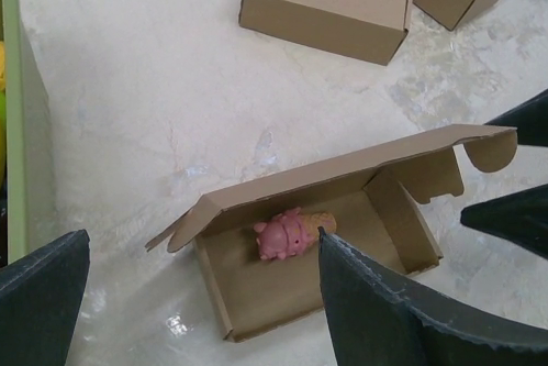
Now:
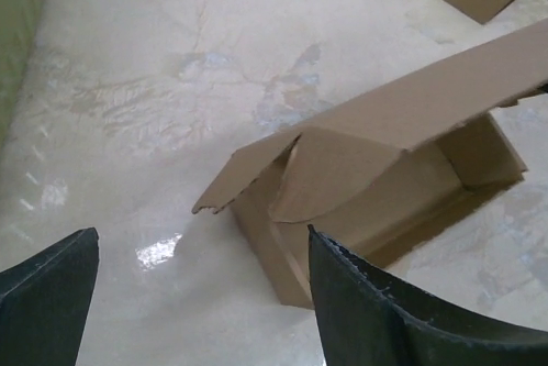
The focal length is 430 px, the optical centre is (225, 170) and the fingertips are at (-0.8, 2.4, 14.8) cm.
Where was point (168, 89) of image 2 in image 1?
[167, 208]
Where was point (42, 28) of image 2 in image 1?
[57, 194]
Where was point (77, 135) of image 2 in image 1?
[112, 269]
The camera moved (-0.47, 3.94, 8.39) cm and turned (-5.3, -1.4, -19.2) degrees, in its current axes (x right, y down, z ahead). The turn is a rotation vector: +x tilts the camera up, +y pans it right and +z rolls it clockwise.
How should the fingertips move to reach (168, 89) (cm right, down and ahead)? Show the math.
Same point in image 1: (167, 208)
Lens distortion: small
With the camera's turn undone = (167, 208) rotated by (5.3, 1.4, 19.2) degrees = (175, 149)
Parallax in y = 149 - 89 = 60 px
Pixels from centre = 149 - 170 = -21 px
Depth = (focal length · move down - pixels from centre · move ahead) / parallax = (430 · 3.94 - (-21) · 8.39) / 60 = (1694.2 - (-176.19)) / 60 = 1870.39 / 60 = 31.2 cm
Right of the camera = (x - centre x) · depth / focal length = (168 - 225) · 31.2 / 430 = -4.1 cm
Down from the camera = (y - centre y) · depth / focal length = (89 - 170) · 31.2 / 430 = -5.9 cm
From the fingertips = (right, down, depth) - fingertips = (-4.1, -5.9, 31.2) - (-0.8, 2.4, 14.8) = (-3.3, -8.3, 16.4) cm
Between the fingers? no
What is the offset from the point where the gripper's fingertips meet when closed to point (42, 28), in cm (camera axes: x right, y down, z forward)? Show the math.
Same point in image 1: (57, 194)
Lens distortion: small
With the camera's turn undone = (57, 194) rotated by (5.3, 1.4, 19.2) degrees = (76, 100)
Parallax in y = 100 - 28 = 72 px
Pixels from centre = 100 - 170 = -70 px
Depth = (focal length · move down - pixels from centre · move ahead) / parallax = (430 · 3.94 - (-70) · 8.39) / 72 = (1694.2 - (-587.3)) / 72 = 2281.5 / 72 = 31.7 cm
Right of the camera ≈ -13.7 cm
Down from the camera ≈ -10.6 cm
From the fingertips = (right, down, depth) - fingertips = (-13.7, -10.6, 31.7) - (-0.8, 2.4, 14.8) = (-12.9, -13.0, 16.9) cm
Between the fingers? no
